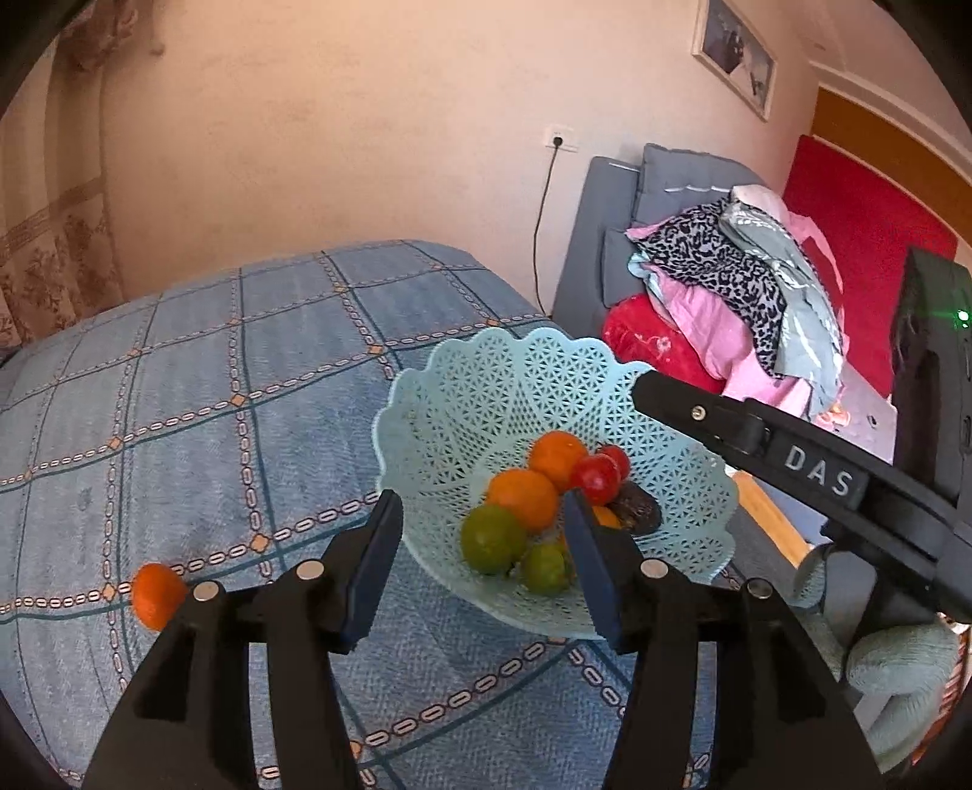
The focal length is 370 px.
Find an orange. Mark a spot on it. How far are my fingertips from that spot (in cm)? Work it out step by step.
Where the fingertips would meet: pixel (481, 498), depth ≈ 13.1 cm
Orange: pixel (524, 492), depth ≈ 19.5 cm
Ahead = object depth − fingertip depth = 19.5 − 13.1 = 6.4 cm
Right of the fingertips ≈ 2.3 cm
Down from the fingertips ≈ 1.4 cm
Straight-line distance = √(ahead² + right² + down²) = √(6.4² + 2.3² + 1.4²) = 6.9 cm
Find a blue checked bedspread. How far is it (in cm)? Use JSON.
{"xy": [194, 429], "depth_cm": 22.5}
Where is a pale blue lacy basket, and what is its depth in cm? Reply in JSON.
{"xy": [460, 420], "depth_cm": 25.1}
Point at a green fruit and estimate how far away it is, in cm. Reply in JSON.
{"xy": [491, 538], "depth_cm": 16.6}
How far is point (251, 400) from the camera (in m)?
0.26
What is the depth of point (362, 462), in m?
0.24
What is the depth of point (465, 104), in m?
0.91
